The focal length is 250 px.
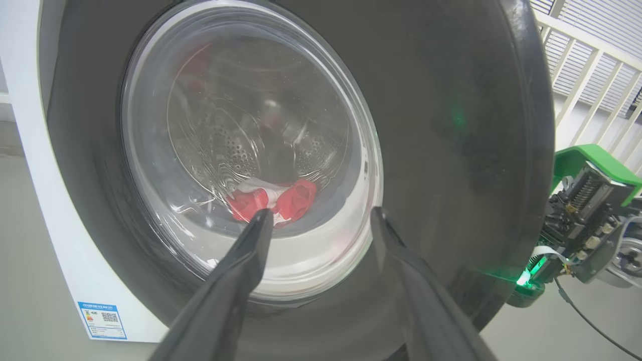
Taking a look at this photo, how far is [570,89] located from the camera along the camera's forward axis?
1.245m

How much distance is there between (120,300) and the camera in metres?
0.431

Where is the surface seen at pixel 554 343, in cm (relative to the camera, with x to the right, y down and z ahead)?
(73.8, 47.1, 73.0)

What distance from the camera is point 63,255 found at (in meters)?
0.375

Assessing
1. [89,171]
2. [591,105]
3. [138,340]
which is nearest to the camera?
[89,171]

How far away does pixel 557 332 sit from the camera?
2.519 feet

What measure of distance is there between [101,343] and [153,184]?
430 millimetres

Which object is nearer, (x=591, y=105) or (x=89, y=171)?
(x=89, y=171)

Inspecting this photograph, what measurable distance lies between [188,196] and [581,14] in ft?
6.479

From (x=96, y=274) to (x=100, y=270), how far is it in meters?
0.013

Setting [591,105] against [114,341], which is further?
[591,105]

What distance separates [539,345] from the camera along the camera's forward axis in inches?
28.42

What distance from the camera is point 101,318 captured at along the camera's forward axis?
1.470ft

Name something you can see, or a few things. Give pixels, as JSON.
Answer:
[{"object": "drum", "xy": [225, 146]}]

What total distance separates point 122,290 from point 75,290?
0.272 feet

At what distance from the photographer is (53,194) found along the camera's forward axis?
1.067ft

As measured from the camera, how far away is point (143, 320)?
0.463 m

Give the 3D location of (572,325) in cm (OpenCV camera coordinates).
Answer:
(87.3, 45.6, 80.1)
